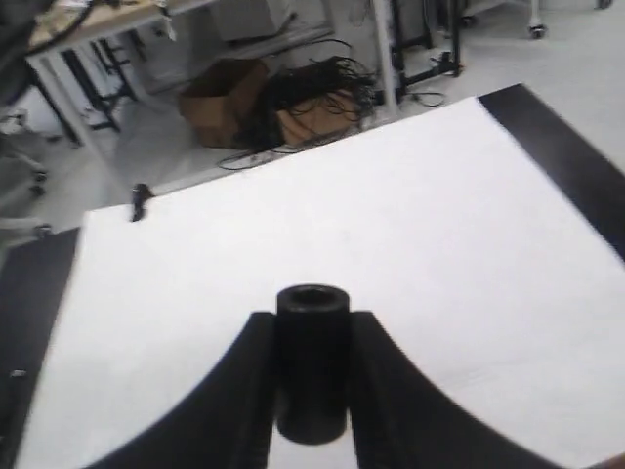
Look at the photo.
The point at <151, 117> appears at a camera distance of 104.5in.
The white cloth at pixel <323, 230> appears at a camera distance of 23.2in.
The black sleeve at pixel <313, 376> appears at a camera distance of 4.2in.
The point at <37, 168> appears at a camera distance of 96.1in.
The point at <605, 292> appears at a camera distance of 17.2in.
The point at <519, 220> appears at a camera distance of 20.6in.
